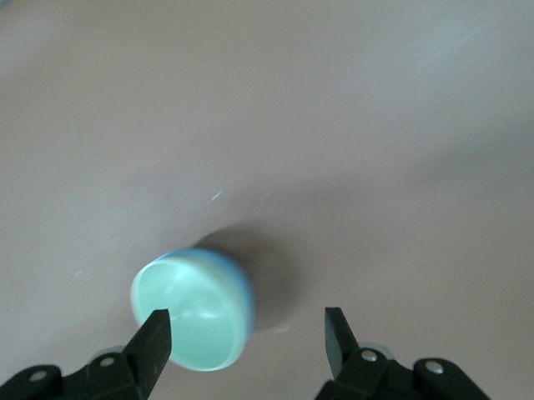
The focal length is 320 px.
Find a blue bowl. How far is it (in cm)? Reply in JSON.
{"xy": [242, 287], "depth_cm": 33.0}
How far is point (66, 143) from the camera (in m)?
0.40
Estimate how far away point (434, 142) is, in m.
0.32
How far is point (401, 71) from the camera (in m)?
0.31
